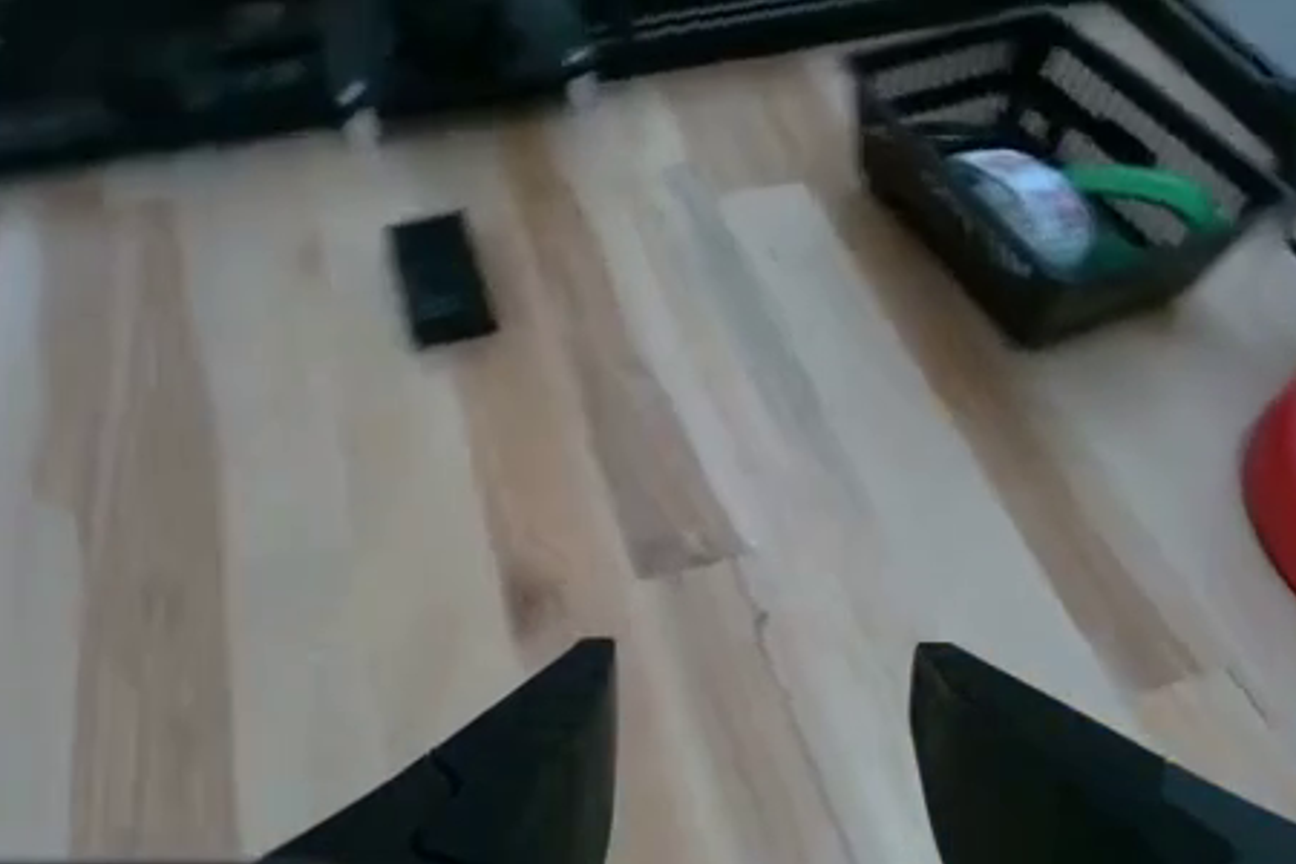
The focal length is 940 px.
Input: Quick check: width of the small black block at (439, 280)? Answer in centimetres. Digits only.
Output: 3.3
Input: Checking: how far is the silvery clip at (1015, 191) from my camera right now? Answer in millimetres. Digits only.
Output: 341
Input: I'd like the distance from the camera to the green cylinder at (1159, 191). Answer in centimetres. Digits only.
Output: 35.9
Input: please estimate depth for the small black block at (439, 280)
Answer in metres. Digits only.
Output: 0.370
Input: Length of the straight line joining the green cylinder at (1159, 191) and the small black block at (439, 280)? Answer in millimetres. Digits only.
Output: 282
